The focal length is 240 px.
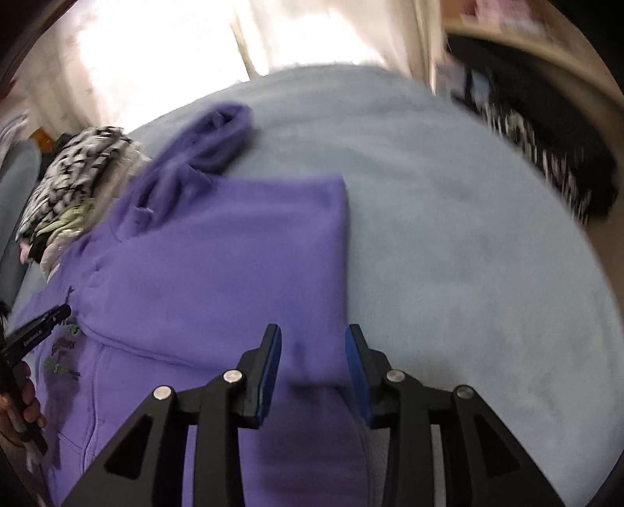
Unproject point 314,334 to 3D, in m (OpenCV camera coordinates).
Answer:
(0.001, 0.042, 0.149)

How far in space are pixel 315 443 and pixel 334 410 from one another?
24 millimetres

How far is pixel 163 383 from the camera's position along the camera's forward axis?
0.148 meters

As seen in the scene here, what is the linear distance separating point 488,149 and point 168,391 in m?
0.445

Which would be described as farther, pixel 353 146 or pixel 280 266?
pixel 353 146

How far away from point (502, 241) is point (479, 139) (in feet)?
0.777

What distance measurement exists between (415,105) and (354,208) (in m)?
0.347

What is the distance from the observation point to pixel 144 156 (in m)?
0.408

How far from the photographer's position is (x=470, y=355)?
0.130m

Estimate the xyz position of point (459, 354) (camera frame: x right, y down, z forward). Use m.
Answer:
(0.100, 0.058, 0.133)

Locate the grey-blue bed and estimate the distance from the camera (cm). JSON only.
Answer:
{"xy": [468, 254], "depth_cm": 17.8}

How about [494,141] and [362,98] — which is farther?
[362,98]

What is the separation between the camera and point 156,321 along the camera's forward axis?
18.2cm

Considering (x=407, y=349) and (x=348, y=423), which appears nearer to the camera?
(x=348, y=423)

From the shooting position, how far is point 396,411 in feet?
0.207

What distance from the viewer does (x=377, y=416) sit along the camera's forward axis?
0.063 m

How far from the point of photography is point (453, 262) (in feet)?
0.580

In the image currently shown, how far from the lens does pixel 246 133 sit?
31.7 centimetres
